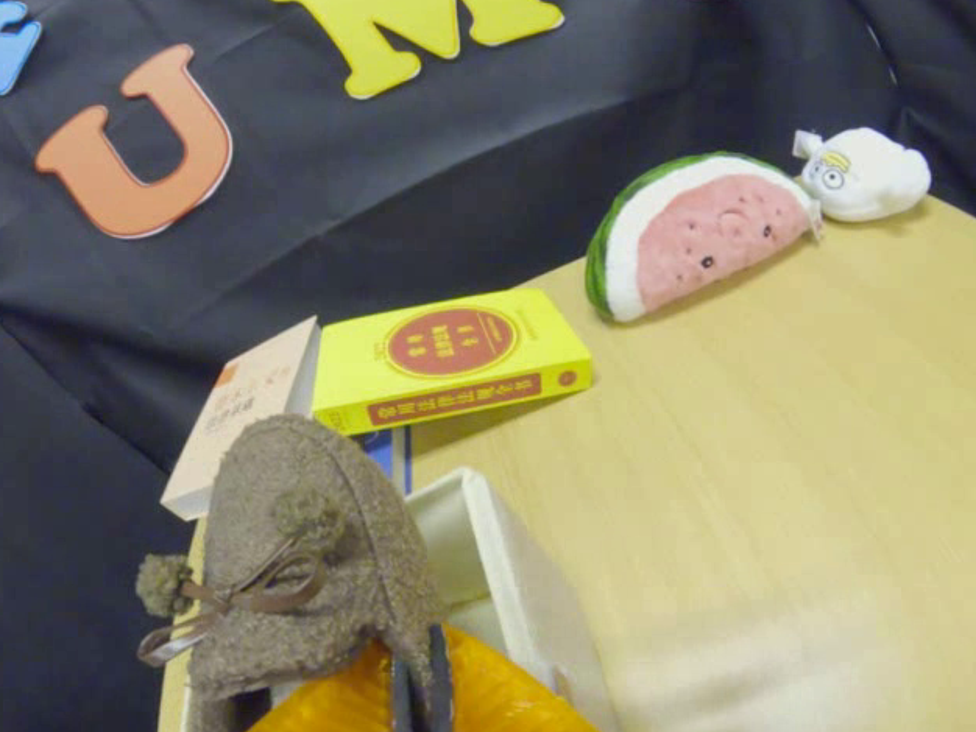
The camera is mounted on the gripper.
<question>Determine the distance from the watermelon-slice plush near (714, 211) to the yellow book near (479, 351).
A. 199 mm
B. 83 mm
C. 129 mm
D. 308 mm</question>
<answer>D.</answer>
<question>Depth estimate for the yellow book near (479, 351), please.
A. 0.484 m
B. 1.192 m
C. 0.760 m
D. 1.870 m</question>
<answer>A.</answer>
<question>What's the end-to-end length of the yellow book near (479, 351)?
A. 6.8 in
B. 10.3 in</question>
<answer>B.</answer>
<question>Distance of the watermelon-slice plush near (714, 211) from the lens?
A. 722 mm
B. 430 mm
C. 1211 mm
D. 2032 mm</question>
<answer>B.</answer>
